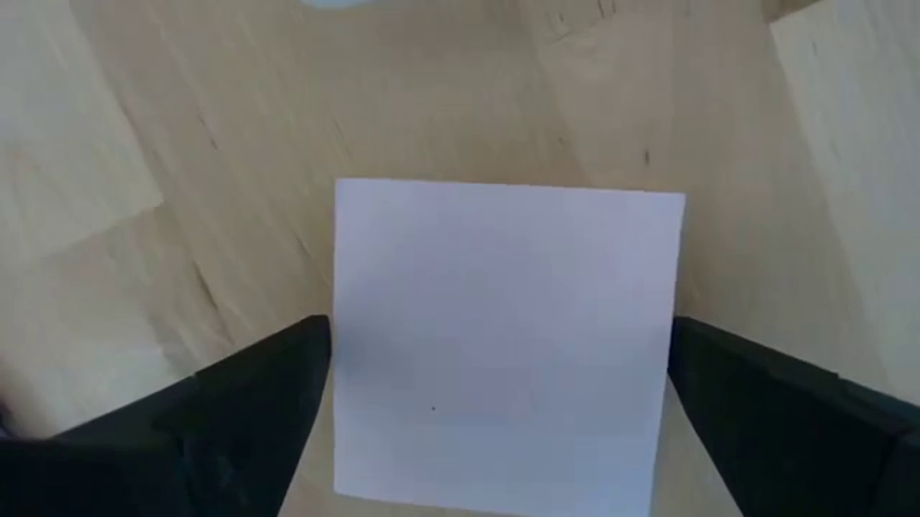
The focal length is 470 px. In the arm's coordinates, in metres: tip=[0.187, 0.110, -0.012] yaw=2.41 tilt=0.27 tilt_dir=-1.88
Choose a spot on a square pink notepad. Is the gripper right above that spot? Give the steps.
Square pink notepad: at (506, 342)
Going straight down, the gripper lands at: (503, 340)
Error right in the picture ≈ 0.001 m
Error up in the picture ≈ 0.001 m
Picture right, in the arm's axes = (cos(yaw), sin(yaw)) = (cos(2.41), sin(2.41)) = (-0.744, 0.668)
Picture up, in the arm's axes = (-sin(yaw), cos(yaw)) = (-0.668, -0.744)
Move = error right * picture right + error up * picture up = 0.001 * (-0.744, 0.668) + 0.001 * (-0.668, -0.744) = (-0.001, 0.000) m
New position = tip + move = (0.187, 0.110) + (-0.001, 0.000) = (0.186, 0.110) m
Length of the move = sqrt((-0.001)^2 + 0.000^2) = 0.001 m
Lined up (within 0.02 m)? 0.001 < 0.02, so yes
